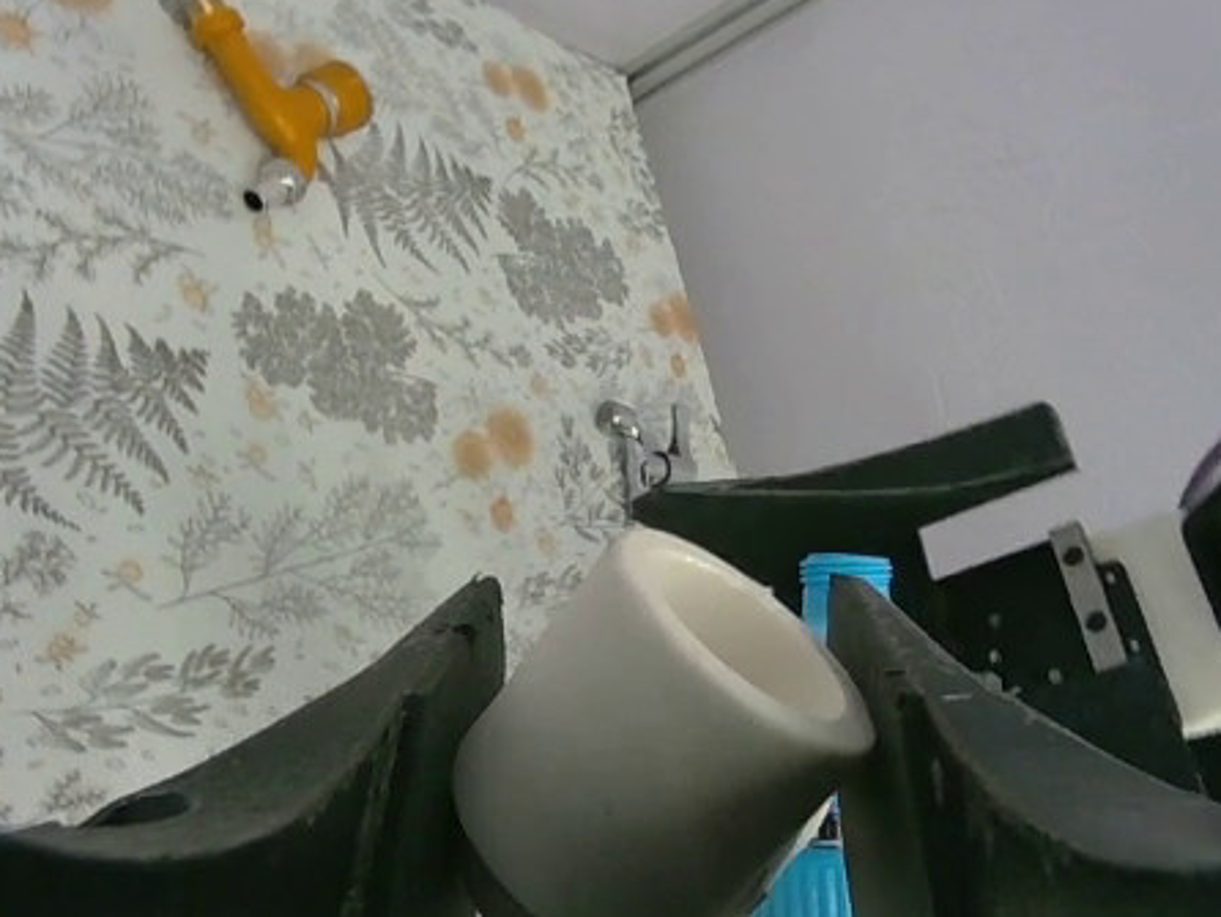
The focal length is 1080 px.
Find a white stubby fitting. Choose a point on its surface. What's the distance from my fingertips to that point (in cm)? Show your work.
Where the fingertips would meet: pixel (667, 610), depth ≈ 14.9 cm
White stubby fitting: pixel (674, 726), depth ≈ 10.0 cm
Ahead = object depth - fingertip depth = 10.0 - 14.9 = -4.9 cm
Right of the fingertips ≈ 0.1 cm
Down from the fingertips ≈ 0.4 cm
Total distance = √(ahead² + right² + down²) = √((-4.9)² + 0.1² + 0.4²) = 4.9 cm
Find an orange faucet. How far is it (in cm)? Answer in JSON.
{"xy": [327, 102], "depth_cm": 57.6}
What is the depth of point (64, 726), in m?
0.40
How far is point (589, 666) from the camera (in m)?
0.10
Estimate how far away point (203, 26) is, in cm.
53.6
